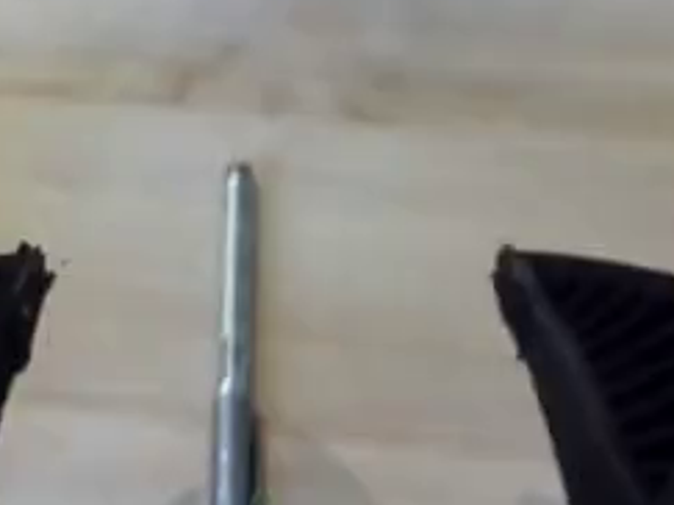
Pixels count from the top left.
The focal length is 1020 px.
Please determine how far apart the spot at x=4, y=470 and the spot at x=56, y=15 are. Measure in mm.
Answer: 211 millimeters.
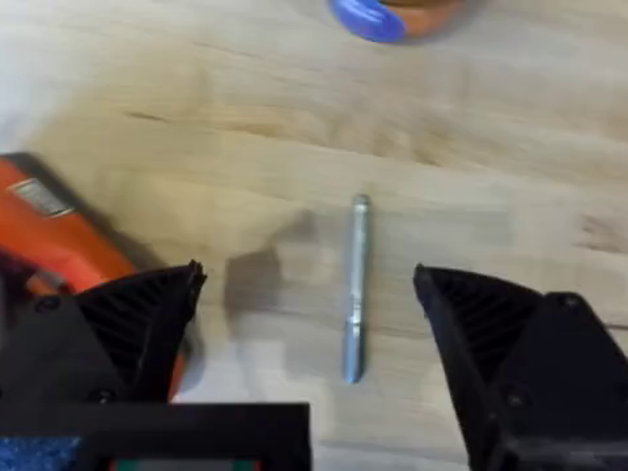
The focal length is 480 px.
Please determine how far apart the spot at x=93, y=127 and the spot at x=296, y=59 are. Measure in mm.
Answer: 169 millimeters.
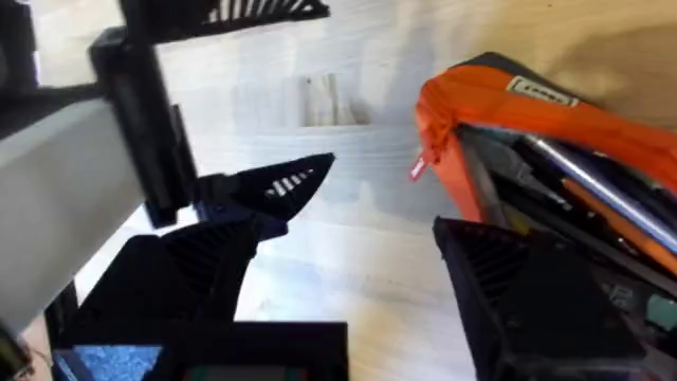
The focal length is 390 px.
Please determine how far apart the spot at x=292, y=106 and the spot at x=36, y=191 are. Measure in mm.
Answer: 254 millimeters.
